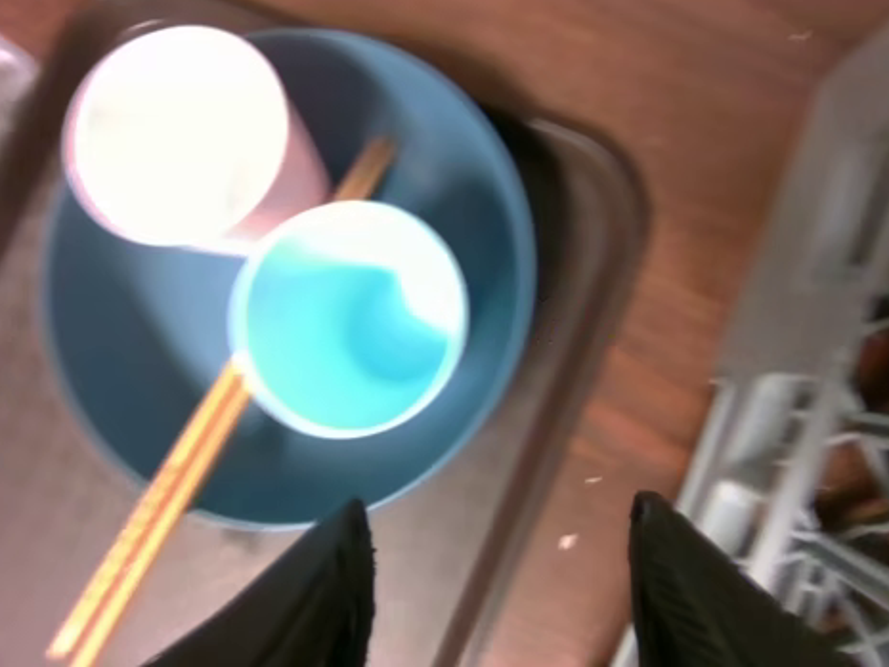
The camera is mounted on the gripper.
**Question:** Left or right: which way must the jaws travel to line up with the light-blue cup at pixel [350, 293]? Reply in plain English.
**Answer:** Easy: left.

**Question:** Left or right: which way must the jaws travel to line up with the bowl at pixel [134, 295]? Reply in plain English.
**Answer:** Easy: left.

**Question:** Left or right: which way must the jaws travel to line up with the tray at pixel [6, 501]? Reply in plain English.
**Answer:** Easy: left.

